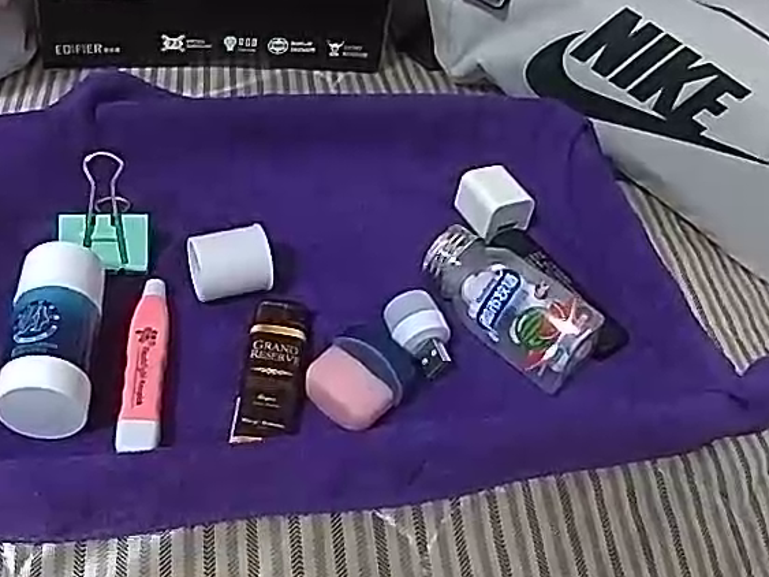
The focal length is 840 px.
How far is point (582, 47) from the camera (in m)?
0.40
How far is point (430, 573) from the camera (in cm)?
30.0
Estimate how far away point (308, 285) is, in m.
0.37
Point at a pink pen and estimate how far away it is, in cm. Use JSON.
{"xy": [146, 334], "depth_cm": 33.6}
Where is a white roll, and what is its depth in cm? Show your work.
Position in the image: (230, 265)
Endpoints: (190, 272), (271, 254)
Size in pixels = √((271 − 190)² + (272 − 254)²) = 83 px
Real size ≈ 3.5 cm
Distance from the camera = focal length × real size ÷ size in pixels = 840 × 3.5 ÷ 83 = 35.4 cm
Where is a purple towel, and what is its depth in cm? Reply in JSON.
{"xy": [351, 179], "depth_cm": 41.8}
